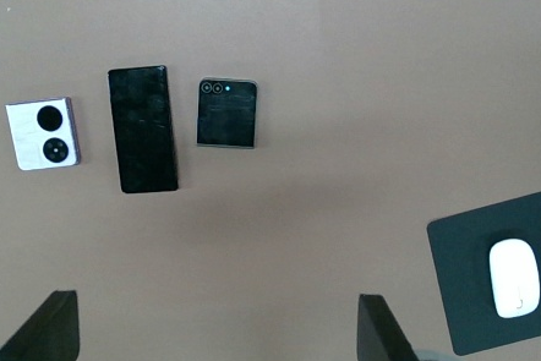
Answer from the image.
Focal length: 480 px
If a spotlight sweeping sideways lit the longer black phone at [138, 88] first and then the black slab phone at [228, 100], which way was it moving, left or right? Right
True or false: from the camera, it is false that the longer black phone at [138, 88] is left of the black slab phone at [228, 100]? False
